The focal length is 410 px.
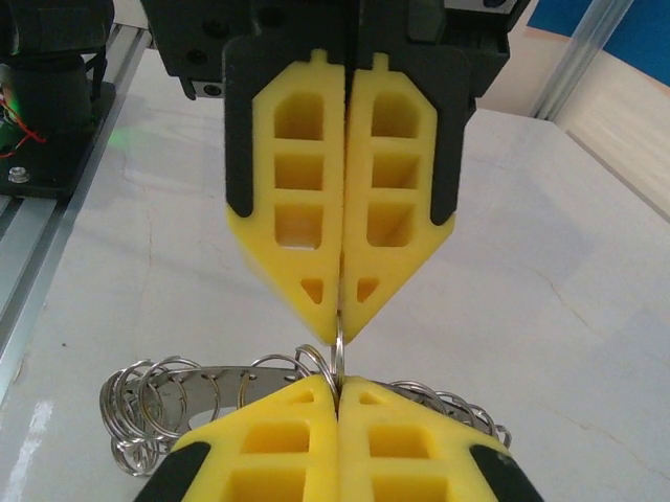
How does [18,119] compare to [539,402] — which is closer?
[539,402]

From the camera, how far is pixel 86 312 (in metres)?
0.25

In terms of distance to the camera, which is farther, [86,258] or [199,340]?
[86,258]

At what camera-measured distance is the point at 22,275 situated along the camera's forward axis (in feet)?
0.85

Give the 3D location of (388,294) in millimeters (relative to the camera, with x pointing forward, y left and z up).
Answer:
(95, -13, -10)

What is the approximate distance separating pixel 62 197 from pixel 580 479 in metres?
0.41

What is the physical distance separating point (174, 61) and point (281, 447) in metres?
0.10

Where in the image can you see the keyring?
[199,383]

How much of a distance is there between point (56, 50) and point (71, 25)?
0.90 inches

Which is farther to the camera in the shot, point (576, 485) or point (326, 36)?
point (576, 485)

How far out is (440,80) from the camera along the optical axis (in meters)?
0.09

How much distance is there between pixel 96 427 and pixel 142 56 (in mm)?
496

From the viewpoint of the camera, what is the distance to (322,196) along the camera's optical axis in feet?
0.30

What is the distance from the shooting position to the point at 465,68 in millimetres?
91

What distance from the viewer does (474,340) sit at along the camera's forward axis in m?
0.31

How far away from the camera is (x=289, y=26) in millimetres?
89

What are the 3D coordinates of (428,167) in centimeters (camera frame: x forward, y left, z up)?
(9.2, -2.1, 1.9)

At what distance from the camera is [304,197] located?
90 millimetres
